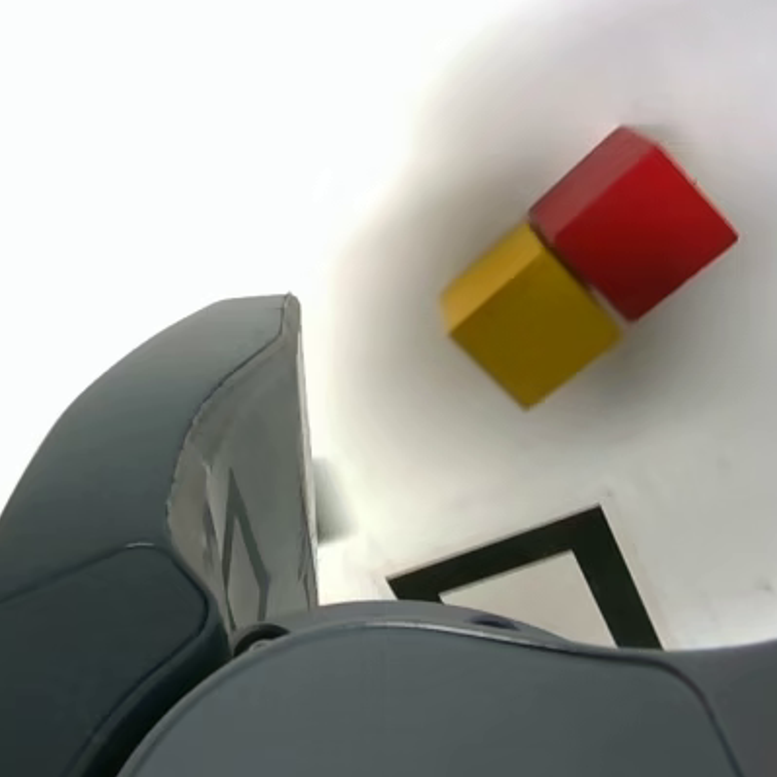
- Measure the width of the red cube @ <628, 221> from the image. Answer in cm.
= 5.1
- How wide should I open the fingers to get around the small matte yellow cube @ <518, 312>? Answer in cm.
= 5.1
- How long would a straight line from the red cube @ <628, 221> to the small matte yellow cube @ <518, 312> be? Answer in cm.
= 4.1
